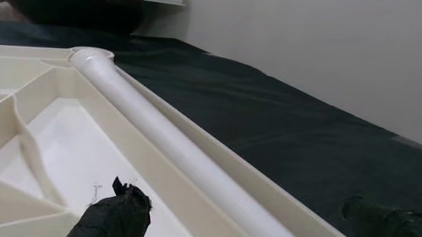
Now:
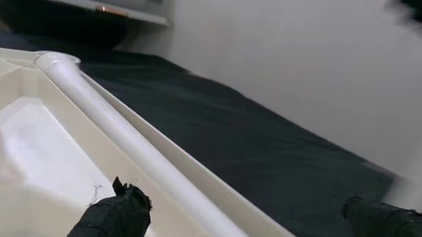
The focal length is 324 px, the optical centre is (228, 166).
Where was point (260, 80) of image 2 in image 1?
[282, 57]
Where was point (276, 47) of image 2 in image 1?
[297, 22]
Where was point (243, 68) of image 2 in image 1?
[264, 46]
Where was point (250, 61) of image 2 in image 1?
[271, 38]
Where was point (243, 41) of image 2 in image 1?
[263, 17]
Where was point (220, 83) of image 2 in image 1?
[241, 63]
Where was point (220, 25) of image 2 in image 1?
[237, 2]
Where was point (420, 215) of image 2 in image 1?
on the gripper
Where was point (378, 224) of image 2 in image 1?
on the gripper
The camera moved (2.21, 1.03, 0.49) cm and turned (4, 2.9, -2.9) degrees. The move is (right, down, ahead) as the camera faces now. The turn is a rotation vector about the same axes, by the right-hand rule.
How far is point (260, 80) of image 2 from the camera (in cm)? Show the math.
Same point in image 1: (282, 57)
Lens distortion: small
With the camera's turn undone = (282, 57) rotated by (-4, -2.9, 2.9) degrees = (269, 85)
Shift in x = 269 - 260 = 9 px, too small to triangulate
Depth by eye ≈ 80.3 cm
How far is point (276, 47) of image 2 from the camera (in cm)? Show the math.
Same point in image 1: (297, 22)
Lens distortion: small
With the camera's turn undone = (297, 22) rotated by (-4, -2.9, 2.9) degrees = (285, 53)
Shift in x = 285 - 276 = 9 px, too small to triangulate
Depth by eye ≈ 78.6 cm
